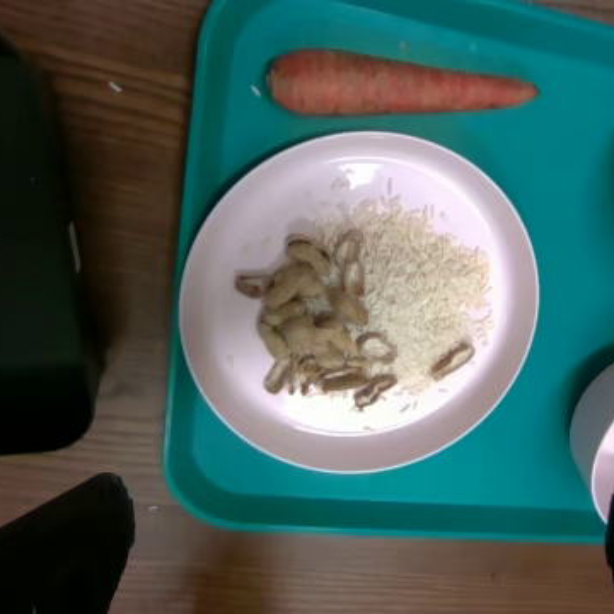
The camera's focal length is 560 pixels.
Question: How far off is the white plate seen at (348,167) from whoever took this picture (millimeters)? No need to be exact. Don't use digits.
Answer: Two hundred seventy-two millimetres.

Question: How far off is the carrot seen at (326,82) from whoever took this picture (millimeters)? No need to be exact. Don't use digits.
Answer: Two hundred forty millimetres.

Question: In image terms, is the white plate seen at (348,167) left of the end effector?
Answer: Yes.

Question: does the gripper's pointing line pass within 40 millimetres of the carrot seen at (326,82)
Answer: No.

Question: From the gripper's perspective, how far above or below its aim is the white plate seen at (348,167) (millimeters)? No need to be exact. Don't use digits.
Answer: Up fifteen millimetres.

